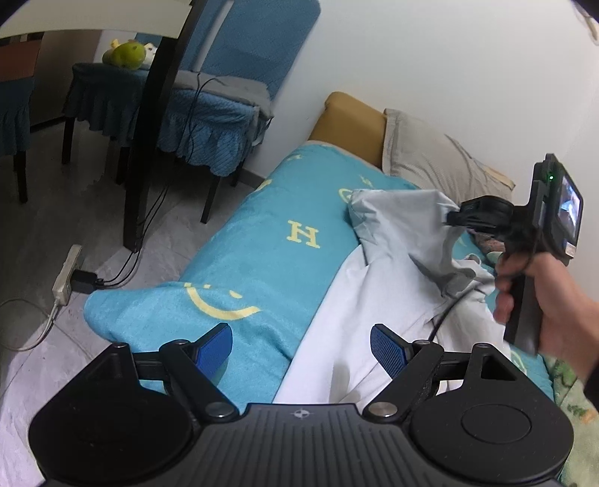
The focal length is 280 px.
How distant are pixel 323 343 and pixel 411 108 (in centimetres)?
106.6

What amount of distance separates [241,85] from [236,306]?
3.041ft

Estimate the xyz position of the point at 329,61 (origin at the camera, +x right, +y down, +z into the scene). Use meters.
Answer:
(0.106, -0.785, 0.887)

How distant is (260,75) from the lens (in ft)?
2.997

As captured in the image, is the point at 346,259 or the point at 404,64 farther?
the point at 404,64

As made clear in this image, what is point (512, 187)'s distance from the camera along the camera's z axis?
0.969 metres

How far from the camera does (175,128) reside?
0.693 m

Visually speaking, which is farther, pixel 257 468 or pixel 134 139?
pixel 134 139

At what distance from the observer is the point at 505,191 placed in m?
0.926

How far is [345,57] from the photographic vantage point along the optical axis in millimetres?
867

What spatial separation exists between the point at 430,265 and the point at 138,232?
0.686m

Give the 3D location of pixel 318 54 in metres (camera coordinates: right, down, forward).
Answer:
(0.065, -0.814, 0.878)

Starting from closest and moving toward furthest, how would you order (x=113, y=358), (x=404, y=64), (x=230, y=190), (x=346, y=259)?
1. (x=113, y=358)
2. (x=346, y=259)
3. (x=404, y=64)
4. (x=230, y=190)

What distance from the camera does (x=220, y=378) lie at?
0.166 metres

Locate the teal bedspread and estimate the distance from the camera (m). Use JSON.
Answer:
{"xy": [261, 247], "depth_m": 0.301}

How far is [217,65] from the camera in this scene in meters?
0.880

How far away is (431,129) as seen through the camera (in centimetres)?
85.5

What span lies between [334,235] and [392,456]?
0.346 metres
